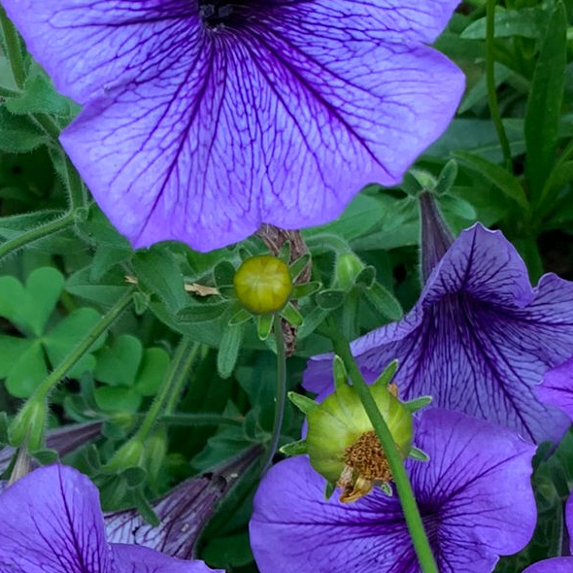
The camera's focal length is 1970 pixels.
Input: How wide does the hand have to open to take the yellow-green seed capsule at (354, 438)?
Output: 17 mm
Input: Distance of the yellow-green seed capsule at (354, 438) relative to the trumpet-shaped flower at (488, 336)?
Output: 65 mm
